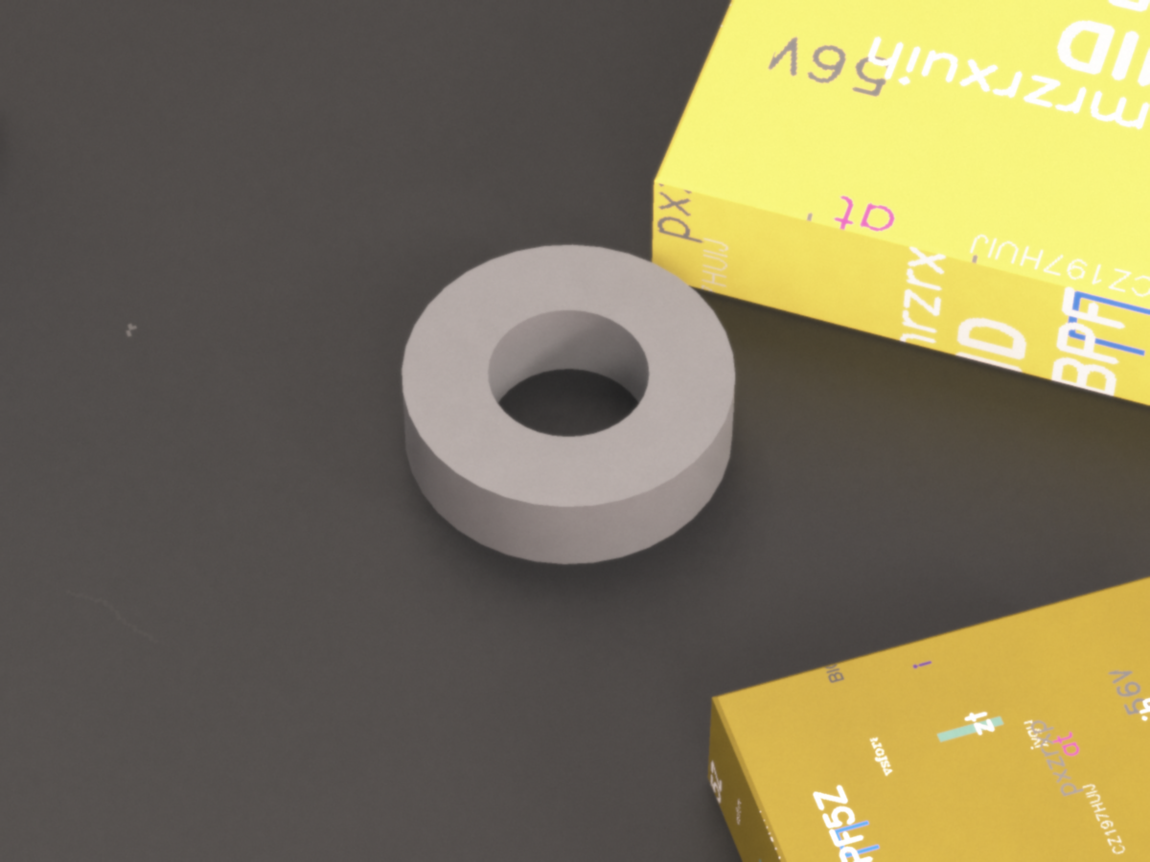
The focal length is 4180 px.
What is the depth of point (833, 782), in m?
0.759
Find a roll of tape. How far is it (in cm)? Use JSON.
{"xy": [559, 476], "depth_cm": 81.3}
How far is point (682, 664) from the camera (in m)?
0.809
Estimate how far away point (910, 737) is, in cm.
76.5
